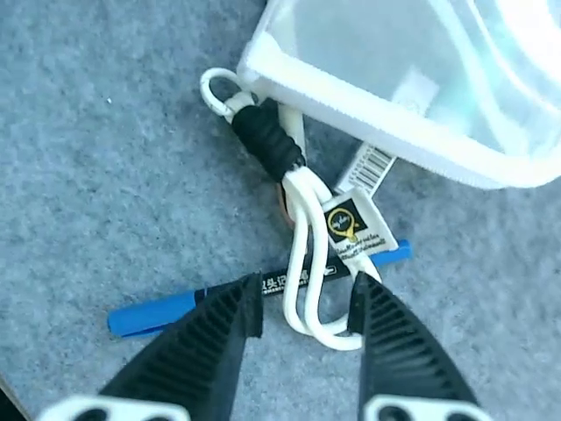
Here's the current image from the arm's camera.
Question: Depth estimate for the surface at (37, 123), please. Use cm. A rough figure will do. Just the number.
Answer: 17

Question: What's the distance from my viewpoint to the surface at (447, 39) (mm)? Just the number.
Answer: 175

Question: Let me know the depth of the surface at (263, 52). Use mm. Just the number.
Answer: 140

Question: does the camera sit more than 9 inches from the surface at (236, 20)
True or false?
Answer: False

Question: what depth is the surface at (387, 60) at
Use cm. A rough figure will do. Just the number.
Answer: 18

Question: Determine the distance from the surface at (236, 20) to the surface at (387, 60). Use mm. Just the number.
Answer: 68

